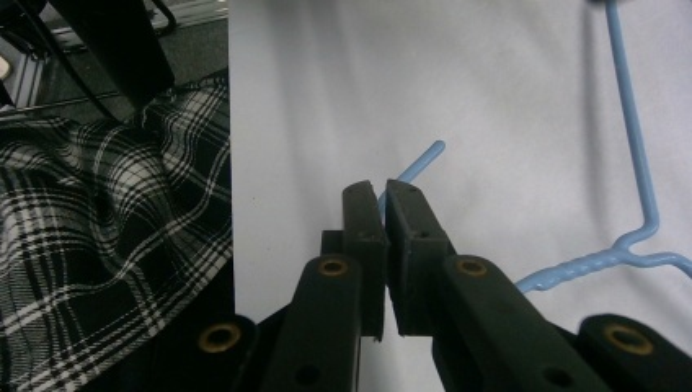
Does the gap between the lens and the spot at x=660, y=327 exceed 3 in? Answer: yes
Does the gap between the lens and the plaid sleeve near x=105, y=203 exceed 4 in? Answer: yes
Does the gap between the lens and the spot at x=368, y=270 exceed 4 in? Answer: no
